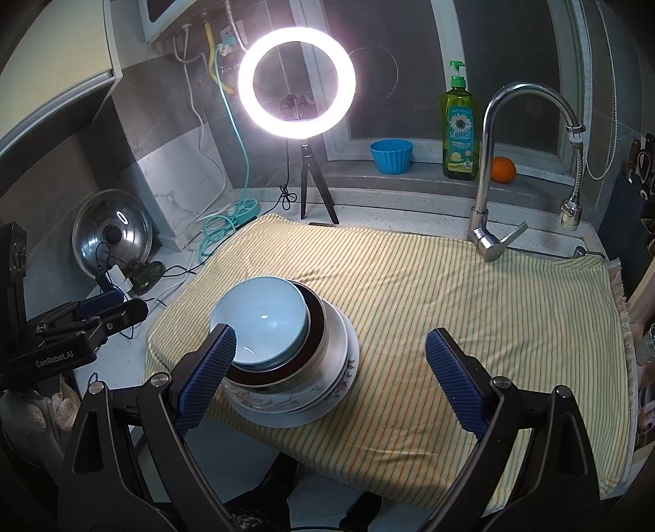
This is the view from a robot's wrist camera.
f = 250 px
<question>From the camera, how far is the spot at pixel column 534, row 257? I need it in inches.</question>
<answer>14.3 inches</answer>
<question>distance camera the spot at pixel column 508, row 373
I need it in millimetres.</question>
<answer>245 millimetres</answer>
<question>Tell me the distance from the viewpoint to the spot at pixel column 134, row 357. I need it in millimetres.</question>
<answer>420 millimetres</answer>
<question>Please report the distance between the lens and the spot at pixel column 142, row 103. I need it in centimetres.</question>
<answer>47.1 centimetres</answer>
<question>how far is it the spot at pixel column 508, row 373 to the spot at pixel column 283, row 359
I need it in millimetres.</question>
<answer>284 millimetres</answer>
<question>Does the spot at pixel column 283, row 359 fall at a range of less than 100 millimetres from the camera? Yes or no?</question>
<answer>no</answer>
